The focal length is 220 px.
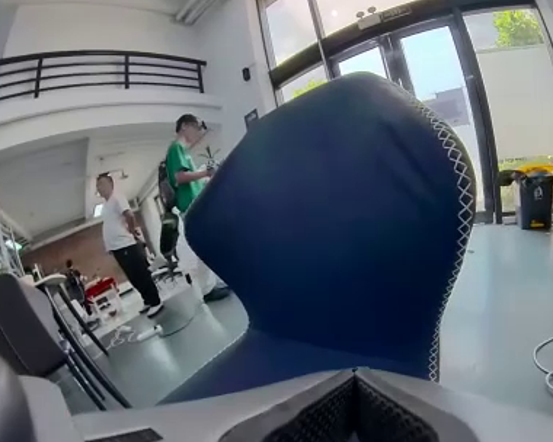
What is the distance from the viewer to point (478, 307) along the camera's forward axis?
65.3cm

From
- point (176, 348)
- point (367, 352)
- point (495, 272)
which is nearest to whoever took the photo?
point (367, 352)

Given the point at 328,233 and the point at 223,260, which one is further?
the point at 223,260

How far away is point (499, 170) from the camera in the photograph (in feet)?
4.448

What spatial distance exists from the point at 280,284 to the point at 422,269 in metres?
0.206

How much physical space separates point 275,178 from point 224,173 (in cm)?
12.2

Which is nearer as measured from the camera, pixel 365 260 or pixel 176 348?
pixel 365 260

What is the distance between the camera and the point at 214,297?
84.90 inches

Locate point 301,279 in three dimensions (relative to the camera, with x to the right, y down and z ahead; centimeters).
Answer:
(3.1, 7.7, 28.5)

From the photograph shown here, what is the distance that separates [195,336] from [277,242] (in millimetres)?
1542

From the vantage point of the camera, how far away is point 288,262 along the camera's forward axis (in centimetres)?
29.4

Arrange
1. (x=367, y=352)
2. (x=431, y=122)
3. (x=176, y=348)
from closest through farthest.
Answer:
(x=431, y=122)
(x=367, y=352)
(x=176, y=348)

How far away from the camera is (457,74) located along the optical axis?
63.08 inches

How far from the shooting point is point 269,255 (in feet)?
1.042

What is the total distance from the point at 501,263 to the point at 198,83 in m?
4.658

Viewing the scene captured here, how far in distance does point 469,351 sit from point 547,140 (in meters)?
2.356

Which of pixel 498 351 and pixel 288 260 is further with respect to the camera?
pixel 498 351

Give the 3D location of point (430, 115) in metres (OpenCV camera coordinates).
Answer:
(0.116, -0.094, 0.146)

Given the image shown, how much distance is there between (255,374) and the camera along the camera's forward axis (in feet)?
0.984

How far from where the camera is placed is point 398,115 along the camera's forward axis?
0.177m

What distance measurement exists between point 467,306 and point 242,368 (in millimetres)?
1020

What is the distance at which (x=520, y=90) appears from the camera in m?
1.162

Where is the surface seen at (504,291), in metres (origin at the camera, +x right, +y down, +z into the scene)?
(1.090, 0.315, 0.645)
